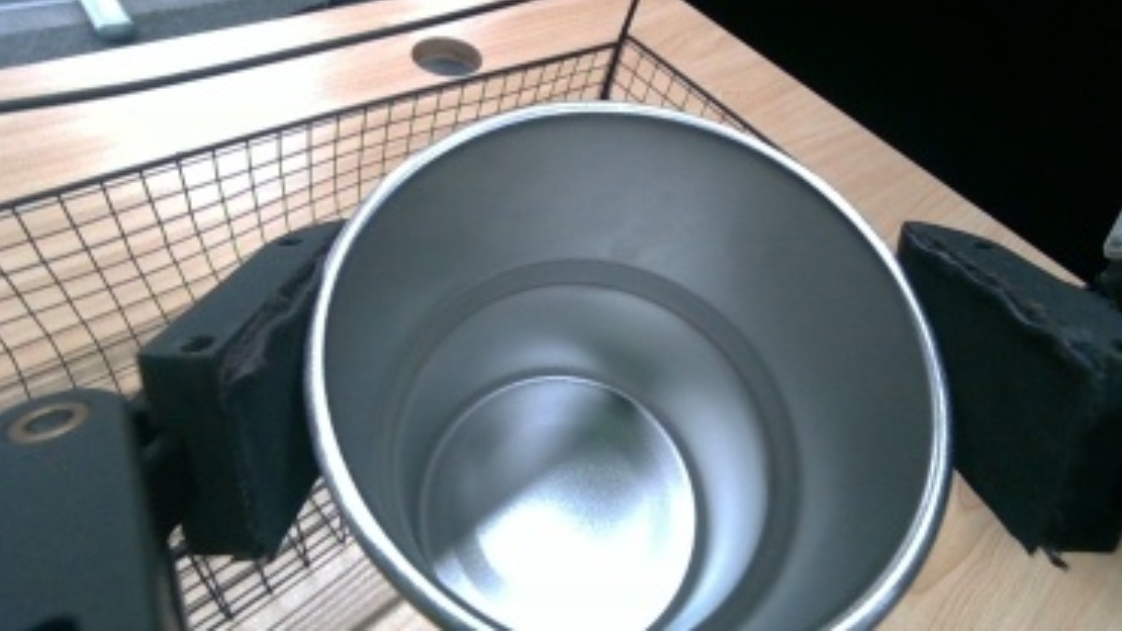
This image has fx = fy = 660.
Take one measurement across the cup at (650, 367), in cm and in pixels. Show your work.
Physical size ≈ 7.3 cm
Endpoints: (307, 367), (941, 367)
Size in the image = 941 - 307 = 634 px
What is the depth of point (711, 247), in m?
0.104
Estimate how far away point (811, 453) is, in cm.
9.5
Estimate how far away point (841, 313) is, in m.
0.092
